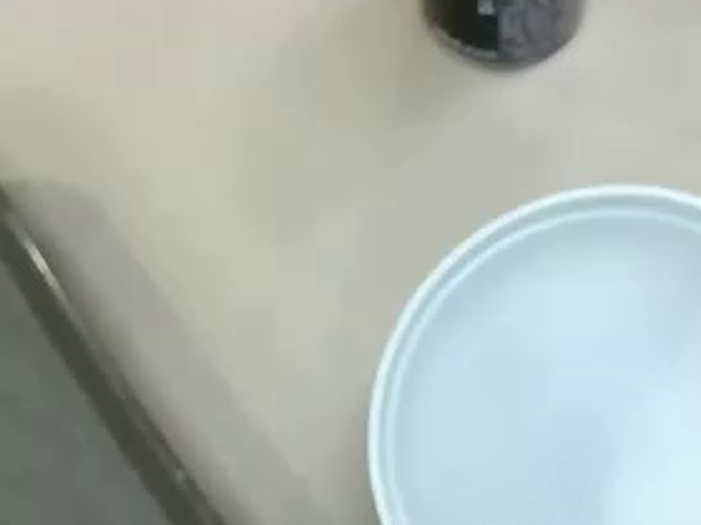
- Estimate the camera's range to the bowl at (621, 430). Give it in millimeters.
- About 232mm.
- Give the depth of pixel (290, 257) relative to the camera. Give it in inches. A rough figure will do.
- About 10in from the camera.
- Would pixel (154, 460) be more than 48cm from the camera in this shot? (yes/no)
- No.
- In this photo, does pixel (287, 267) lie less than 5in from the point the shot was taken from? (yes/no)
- No.
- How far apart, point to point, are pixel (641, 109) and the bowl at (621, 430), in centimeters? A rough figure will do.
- Looks like 9cm.
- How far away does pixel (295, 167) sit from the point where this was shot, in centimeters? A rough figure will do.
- 27cm from the camera.
